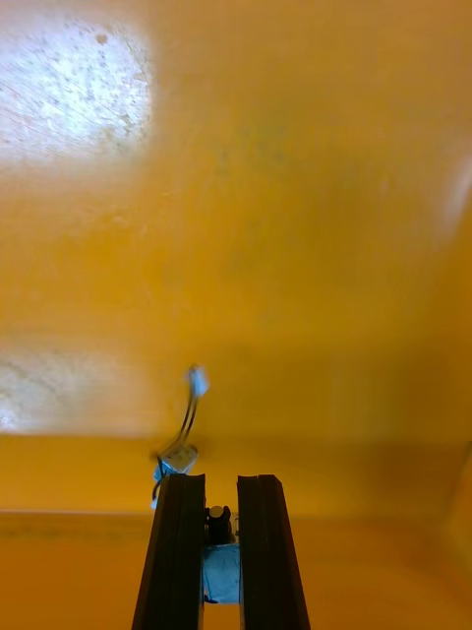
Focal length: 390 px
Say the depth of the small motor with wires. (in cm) Approx. 18.9 cm.
